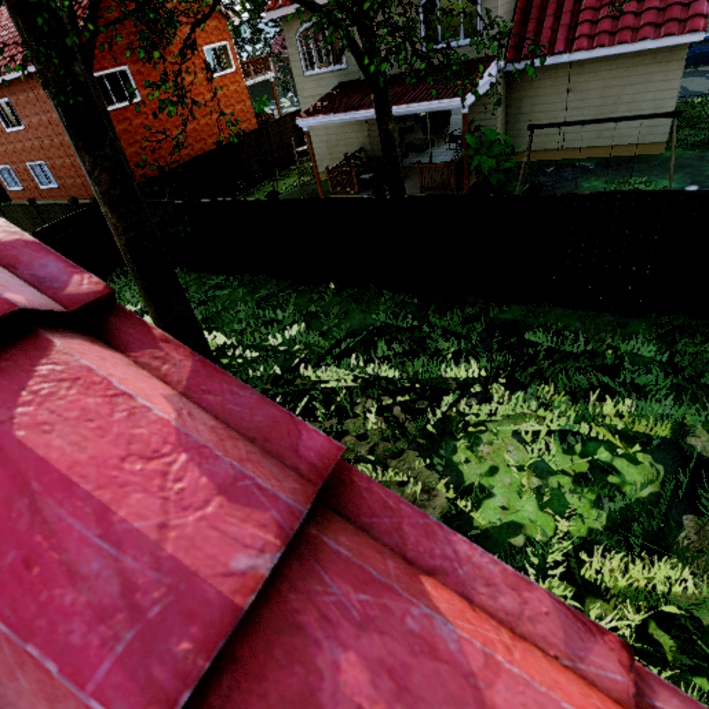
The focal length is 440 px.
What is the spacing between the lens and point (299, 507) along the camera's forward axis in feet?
1.81

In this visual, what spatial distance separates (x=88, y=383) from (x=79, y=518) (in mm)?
194

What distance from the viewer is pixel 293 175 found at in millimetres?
21668

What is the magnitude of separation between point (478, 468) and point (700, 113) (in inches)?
711

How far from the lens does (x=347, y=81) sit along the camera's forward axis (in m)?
16.9

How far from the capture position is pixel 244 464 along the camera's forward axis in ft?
1.90

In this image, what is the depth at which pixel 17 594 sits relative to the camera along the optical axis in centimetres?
43

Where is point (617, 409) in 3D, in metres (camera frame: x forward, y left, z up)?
(6.92, -4.02, -0.86)

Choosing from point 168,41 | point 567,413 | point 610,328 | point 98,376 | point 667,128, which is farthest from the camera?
point 168,41

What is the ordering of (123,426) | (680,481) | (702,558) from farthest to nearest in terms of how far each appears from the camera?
(680,481), (702,558), (123,426)

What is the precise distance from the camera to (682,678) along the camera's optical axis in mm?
4339

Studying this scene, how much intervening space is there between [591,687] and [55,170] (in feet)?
97.0

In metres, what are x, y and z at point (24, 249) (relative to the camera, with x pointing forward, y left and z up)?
(0.76, 0.59, 0.18)

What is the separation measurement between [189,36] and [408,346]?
6.73 m

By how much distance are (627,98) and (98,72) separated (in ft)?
67.6

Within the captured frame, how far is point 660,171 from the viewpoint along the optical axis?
1369 centimetres

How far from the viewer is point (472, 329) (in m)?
9.24

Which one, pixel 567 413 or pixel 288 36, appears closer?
pixel 567 413

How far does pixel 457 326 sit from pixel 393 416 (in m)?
2.72

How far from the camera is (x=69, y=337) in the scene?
25.9 inches

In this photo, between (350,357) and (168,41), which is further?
(168,41)

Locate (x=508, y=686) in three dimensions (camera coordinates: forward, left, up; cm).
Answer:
(52, -18, -38)
